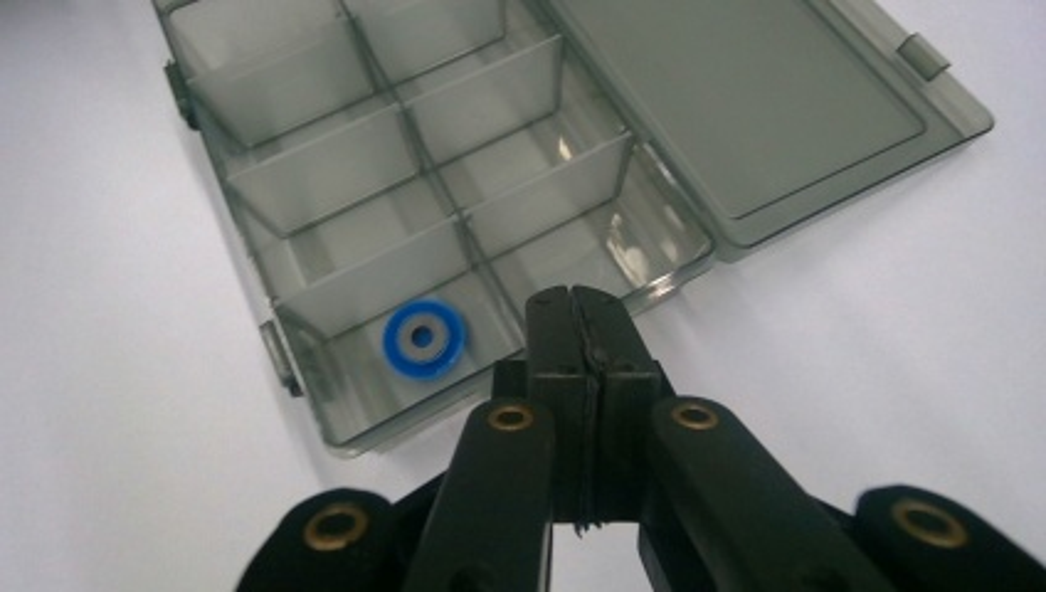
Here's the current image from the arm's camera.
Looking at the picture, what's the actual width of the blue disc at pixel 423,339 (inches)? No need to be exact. 1
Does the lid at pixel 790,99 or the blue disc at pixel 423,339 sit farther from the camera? lid
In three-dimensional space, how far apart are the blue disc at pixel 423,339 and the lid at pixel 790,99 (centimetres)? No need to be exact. 18
